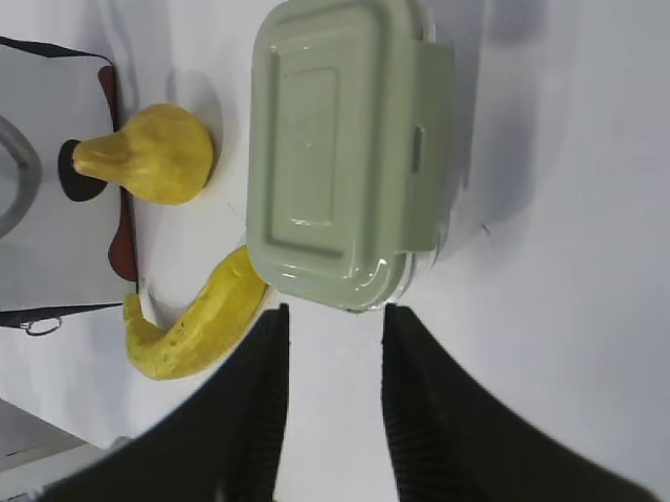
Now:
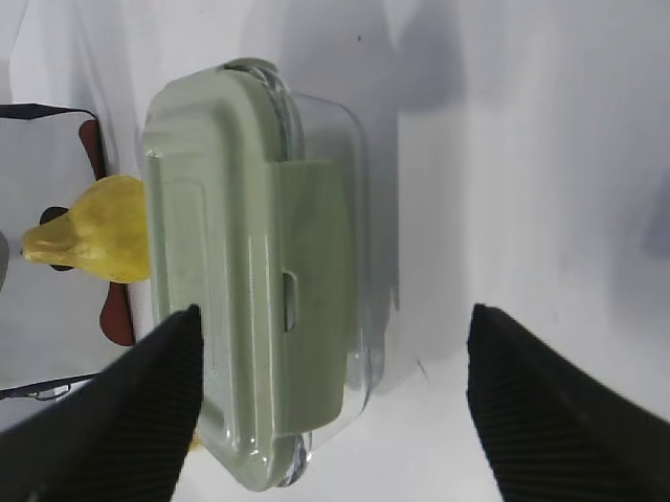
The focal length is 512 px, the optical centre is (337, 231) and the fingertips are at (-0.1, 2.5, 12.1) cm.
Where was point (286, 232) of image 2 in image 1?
[422, 95]
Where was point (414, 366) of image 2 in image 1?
[478, 230]
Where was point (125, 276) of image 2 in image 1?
[166, 195]
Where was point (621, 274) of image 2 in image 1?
out of view
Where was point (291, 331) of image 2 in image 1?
[416, 172]
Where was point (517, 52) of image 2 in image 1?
out of view
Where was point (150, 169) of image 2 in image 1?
[269, 66]
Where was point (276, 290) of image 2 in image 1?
[410, 139]
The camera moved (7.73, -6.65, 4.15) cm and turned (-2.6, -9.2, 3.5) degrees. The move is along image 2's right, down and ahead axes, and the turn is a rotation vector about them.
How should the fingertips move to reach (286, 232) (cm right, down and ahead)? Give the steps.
Same point in image 1: (422, 95)
Lens distortion: small
With the camera's turn undone = (422, 95) rotated by (2.6, 9.2, -3.5) degrees = (502, 56)
Parallax in x = 502 - 286 = 216 px
Pixels from centre = 502 - 337 = 165 px
Depth = (focal length * move right - pixels from centre * move ahead) / parallax = (512 * 7.73 - 165 * 4.15) / 216 = (3957.76 - 684.75) / 216 = 3273.01 / 216 = 15.2 cm
Right of the camera = (x - centre x) * depth / focal length = (286 - 337) * 15.2 / 512 = -1.5 cm
Down from the camera = (y - centre y) * depth / focal length = (232 - 231) * 15.2 / 512 = 0.0 cm
From the fingertips = (right, down, depth) - fingertips = (-1.5, 0.0, 15.2) - (-0.1, 2.5, 12.1) = (-1.4, -2.5, 3.1) cm
Between the fingers? no
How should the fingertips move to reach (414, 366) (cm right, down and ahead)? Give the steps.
Same point in image 1: (478, 230)
Lens distortion: small
With the camera's turn undone = (478, 230) rotated by (2.6, 9.2, -3.5) degrees = (571, 194)
Parallax in y = 194 - 366 = -172 px
Pixels from centre = 194 - 231 = -37 px
Depth = (focal length * move down - pixels from centre * move ahead) / parallax = (512 * (-6.65) - (-37) * 4.15) / (-172) = (-3404.8 - (-153.55)) / (-172) = -3251.25 / (-172) = 18.9 cm
Right of the camera = (x - centre x) * depth / focal length = (414 - 337) * 18.9 / 512 = 2.8 cm
Down from the camera = (y - centre y) * depth / focal length = (366 - 231) * 18.9 / 512 = 5.0 cm
From the fingertips = (right, down, depth) - fingertips = (2.8, 5.0, 18.9) - (-0.1, 2.5, 12.1) = (2.9, 2.5, 6.8) cm
Between the fingers? no
